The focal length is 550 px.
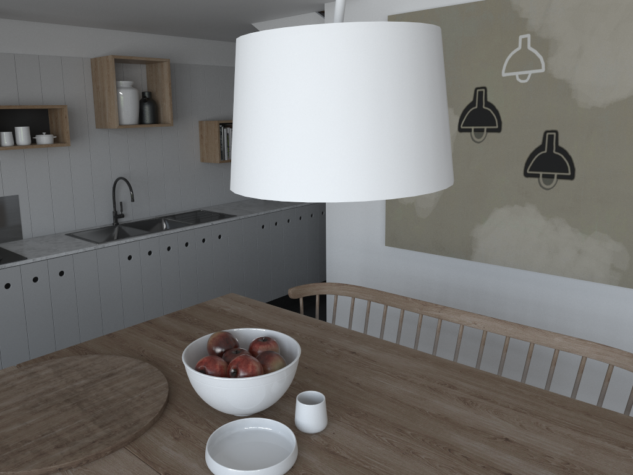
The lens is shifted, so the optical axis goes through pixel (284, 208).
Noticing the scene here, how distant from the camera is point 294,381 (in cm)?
162

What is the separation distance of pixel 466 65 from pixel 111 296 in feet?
8.18

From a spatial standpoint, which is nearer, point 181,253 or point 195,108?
point 181,253

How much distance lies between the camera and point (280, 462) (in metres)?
1.19

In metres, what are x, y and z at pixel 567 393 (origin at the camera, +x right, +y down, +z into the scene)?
(1.31, 0.85, 2.52)

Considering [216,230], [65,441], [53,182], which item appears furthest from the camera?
[216,230]

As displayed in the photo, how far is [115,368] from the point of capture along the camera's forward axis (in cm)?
169

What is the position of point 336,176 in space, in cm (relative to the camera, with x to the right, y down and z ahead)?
(9, -5, 90)

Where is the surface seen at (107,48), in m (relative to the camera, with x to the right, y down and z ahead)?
(-1.27, -1.14, 3.92)

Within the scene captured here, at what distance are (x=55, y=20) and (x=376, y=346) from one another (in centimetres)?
293

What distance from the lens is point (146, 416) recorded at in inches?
55.7

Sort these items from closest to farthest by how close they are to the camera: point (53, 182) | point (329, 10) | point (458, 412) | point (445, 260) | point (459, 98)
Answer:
point (458, 412) → point (459, 98) → point (445, 260) → point (329, 10) → point (53, 182)

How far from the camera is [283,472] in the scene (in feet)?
3.92

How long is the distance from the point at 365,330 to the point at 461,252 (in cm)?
78

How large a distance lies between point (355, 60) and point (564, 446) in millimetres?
1045

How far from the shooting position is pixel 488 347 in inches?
108

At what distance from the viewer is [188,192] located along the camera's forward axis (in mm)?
4560

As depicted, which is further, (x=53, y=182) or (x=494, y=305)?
(x=53, y=182)

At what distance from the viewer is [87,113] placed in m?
3.85

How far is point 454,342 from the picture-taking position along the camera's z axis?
2.88 meters

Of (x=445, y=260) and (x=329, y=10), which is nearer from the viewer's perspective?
(x=445, y=260)

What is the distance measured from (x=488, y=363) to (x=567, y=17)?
166 centimetres

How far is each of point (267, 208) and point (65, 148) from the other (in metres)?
1.64
